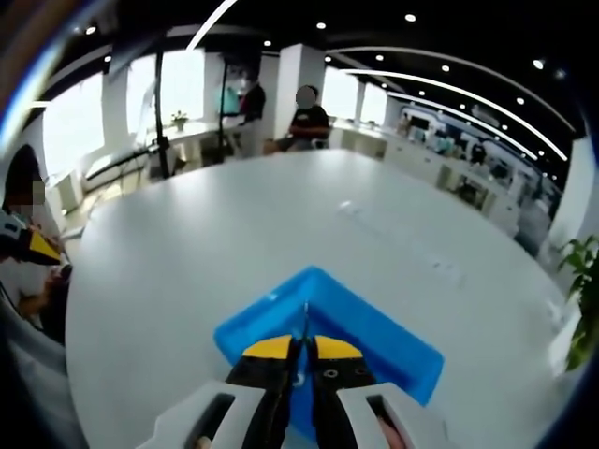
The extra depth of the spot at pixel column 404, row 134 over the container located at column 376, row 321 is 3754 millimeters.
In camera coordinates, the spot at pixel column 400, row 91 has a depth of 4007 millimeters.
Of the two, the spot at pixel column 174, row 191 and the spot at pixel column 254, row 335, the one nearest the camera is the spot at pixel column 254, row 335.
